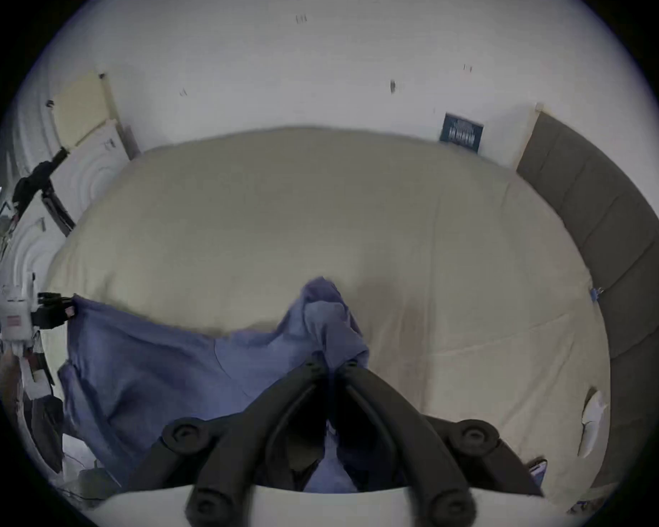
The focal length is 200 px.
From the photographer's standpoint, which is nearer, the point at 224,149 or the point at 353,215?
the point at 353,215

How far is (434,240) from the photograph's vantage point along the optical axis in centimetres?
30.7

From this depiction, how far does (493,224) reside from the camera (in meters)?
0.327

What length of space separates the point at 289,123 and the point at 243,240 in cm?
68.8

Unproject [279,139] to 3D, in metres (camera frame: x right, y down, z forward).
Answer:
(-0.173, -0.425, 0.604)

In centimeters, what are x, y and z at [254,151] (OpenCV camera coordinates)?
(-23.7, -35.4, 55.3)

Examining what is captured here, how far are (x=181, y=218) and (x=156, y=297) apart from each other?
7.63 inches

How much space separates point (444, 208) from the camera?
358mm

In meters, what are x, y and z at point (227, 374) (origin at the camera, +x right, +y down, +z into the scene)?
(-0.110, 0.119, 0.180)

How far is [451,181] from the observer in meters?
0.428

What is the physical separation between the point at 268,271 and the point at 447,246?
0.286 m

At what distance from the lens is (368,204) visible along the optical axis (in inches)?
14.38

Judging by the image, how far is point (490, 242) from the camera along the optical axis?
0.986ft

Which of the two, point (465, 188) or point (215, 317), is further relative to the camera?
point (465, 188)

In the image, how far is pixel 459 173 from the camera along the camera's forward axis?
0.457 metres

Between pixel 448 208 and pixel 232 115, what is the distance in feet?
3.148

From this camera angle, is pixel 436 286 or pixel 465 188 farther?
pixel 465 188

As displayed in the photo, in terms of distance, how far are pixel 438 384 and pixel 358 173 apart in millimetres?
434

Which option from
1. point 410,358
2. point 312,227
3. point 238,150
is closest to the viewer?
point 410,358

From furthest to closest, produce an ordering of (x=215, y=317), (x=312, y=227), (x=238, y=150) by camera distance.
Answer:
(x=238, y=150)
(x=312, y=227)
(x=215, y=317)

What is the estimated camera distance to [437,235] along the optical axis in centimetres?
31.4

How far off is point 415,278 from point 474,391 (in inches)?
6.84

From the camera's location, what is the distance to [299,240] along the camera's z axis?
12.40 inches
